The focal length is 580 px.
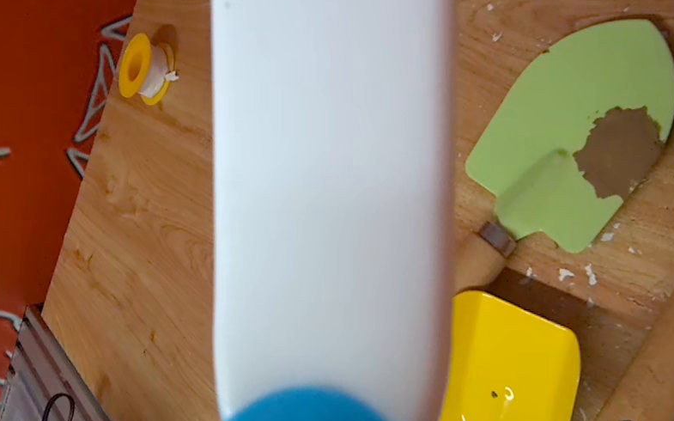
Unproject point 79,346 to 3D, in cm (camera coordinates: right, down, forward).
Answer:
(-26.0, 12.7, 56.6)

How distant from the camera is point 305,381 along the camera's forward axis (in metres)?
0.071

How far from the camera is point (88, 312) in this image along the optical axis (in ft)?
1.859

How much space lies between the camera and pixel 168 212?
49.8 cm

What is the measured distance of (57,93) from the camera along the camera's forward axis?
624 mm

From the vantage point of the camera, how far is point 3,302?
0.650 metres

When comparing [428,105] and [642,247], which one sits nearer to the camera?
[428,105]

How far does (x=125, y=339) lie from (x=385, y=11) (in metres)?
0.506

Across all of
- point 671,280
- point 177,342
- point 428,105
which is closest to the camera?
point 428,105

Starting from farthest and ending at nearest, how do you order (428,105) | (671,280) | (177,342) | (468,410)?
(177,342)
(468,410)
(671,280)
(428,105)

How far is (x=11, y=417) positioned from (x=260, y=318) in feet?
2.331

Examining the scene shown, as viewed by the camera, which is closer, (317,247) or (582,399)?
(317,247)

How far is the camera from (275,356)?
0.235 feet

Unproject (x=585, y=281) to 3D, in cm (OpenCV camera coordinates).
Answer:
(11.0, 2.9, 26.6)

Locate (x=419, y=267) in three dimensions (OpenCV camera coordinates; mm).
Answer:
(9, 6, 69)

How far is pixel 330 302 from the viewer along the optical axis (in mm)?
70

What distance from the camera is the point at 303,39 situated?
2.69 inches

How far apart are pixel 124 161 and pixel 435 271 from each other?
21.55 inches

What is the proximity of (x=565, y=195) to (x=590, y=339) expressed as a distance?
61 mm

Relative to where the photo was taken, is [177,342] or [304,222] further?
[177,342]

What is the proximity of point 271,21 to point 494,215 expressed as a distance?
0.809 feet

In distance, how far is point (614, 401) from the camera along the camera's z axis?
0.220 metres

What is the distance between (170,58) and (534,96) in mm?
360
